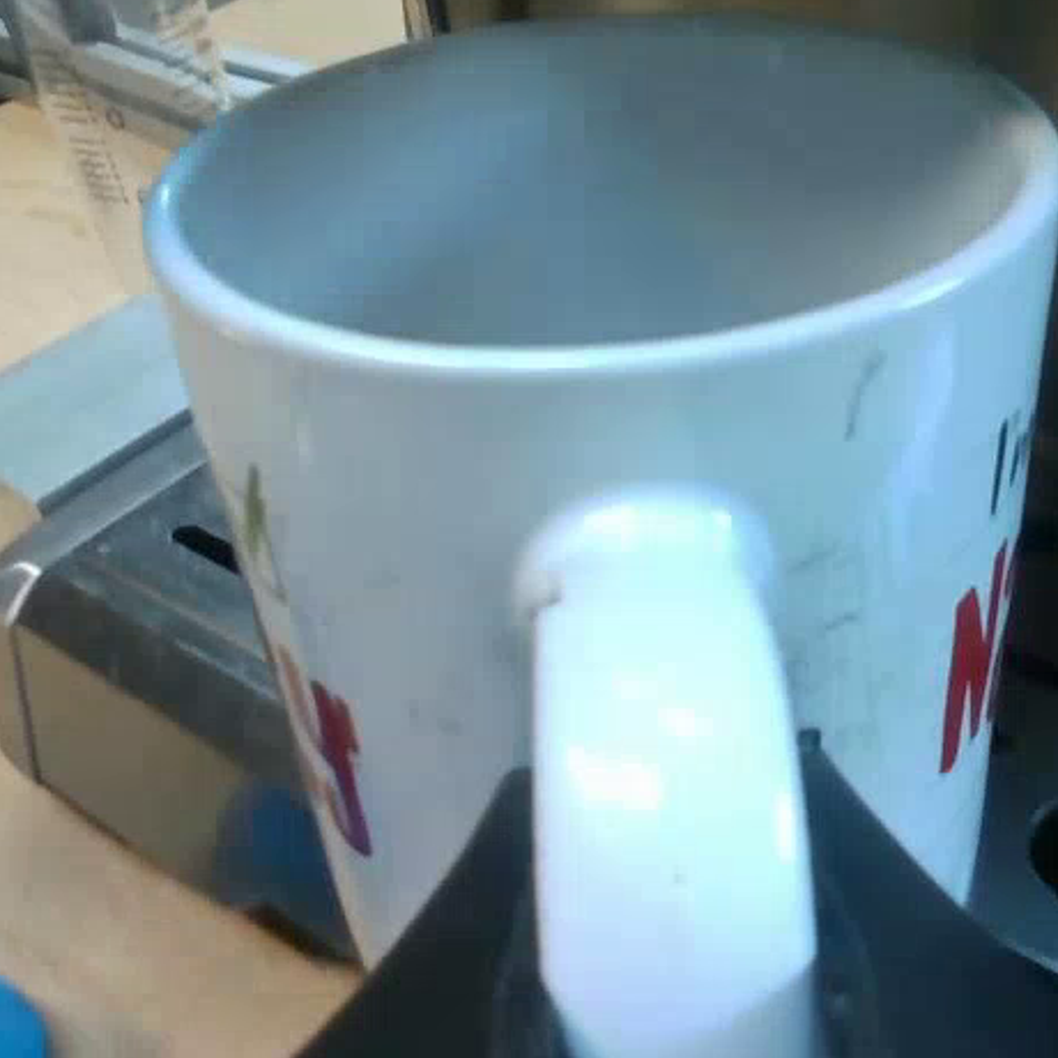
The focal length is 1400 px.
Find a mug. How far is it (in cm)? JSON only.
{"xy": [741, 463], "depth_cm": 10.1}
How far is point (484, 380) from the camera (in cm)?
9.5
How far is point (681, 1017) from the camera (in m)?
0.075
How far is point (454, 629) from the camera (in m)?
0.108
